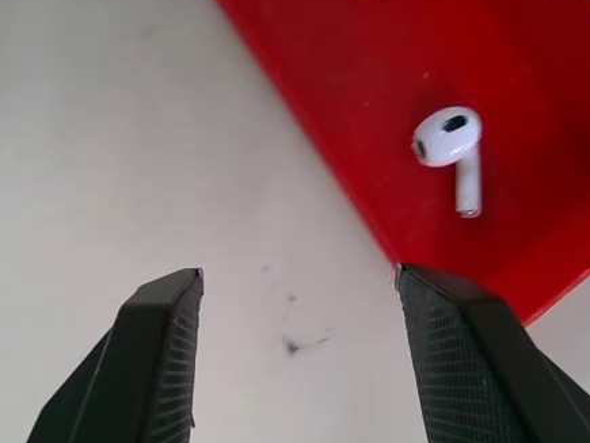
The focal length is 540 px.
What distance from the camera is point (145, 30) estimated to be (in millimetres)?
181

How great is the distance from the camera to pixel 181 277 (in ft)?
0.34

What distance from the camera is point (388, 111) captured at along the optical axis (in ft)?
0.62

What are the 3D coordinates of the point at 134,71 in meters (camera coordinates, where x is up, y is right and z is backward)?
(0.051, -0.055, -0.180)

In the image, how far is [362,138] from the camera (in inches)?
7.35

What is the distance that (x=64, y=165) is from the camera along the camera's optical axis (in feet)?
0.57

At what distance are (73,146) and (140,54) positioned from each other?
0.127ft

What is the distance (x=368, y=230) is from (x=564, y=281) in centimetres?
6.5

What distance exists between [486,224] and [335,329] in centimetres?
6.7

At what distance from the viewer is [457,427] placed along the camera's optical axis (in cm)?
7.5

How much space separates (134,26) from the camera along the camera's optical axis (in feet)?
0.59

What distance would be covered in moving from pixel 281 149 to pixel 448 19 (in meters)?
0.08

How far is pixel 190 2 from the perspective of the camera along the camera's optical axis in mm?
185

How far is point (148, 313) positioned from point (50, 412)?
0.71 inches

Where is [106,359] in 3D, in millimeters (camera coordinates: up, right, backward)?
(-18, -24, -67)

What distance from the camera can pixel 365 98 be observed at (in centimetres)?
18.8

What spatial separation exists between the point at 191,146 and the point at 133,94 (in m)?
0.03

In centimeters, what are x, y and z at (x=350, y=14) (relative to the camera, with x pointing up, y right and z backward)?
(7.2, 1.9, -18.8)
